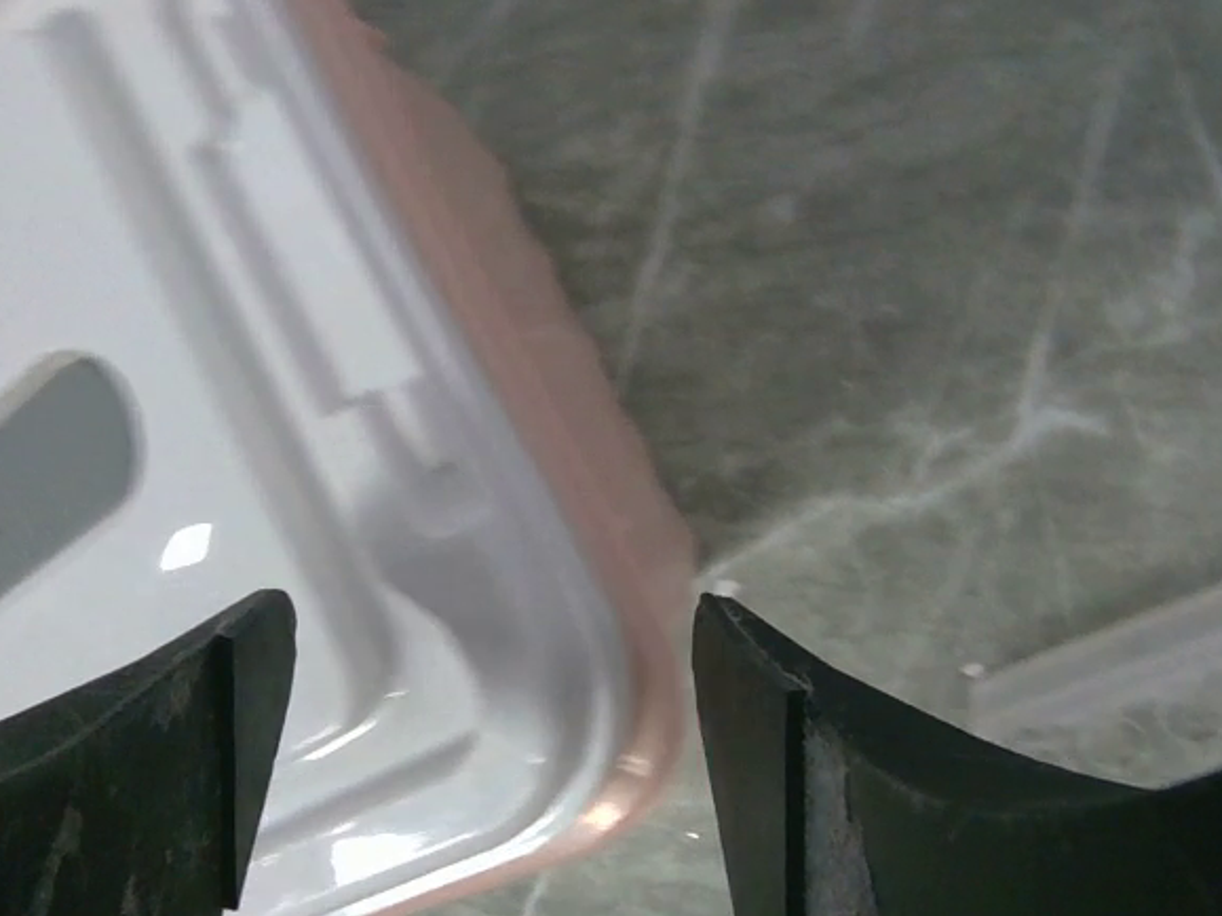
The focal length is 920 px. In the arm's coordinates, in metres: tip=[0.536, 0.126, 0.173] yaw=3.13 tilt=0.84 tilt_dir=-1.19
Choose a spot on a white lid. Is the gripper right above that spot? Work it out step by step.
White lid: at (60, 395)
Going straight down, the gripper lands at: (504, 610)
Offset right in the picture: about -0.100 m
Offset up in the picture: about 0.037 m
Picture right, in the arm's axes = (cos(yaw), sin(yaw)) = (cos(3.13), sin(3.13)) = (-1.000, 0.012)
Picture up, in the arm's axes = (-sin(yaw), cos(yaw)) = (-0.012, -1.000)
Move = offset right * picture right + offset up * picture up = -0.100 * (-1.000, 0.012) + 0.037 * (-0.012, -1.000) = (0.100, -0.038) m
Target = tip + move = (0.536, 0.126) + (0.100, -0.038) = (0.636, 0.088) m
Distance to move = sqrt(0.100^2 + (-0.038)^2) = 0.107 m
Lined up (within 0.02 m)? 0.107 >= 0.02, so no
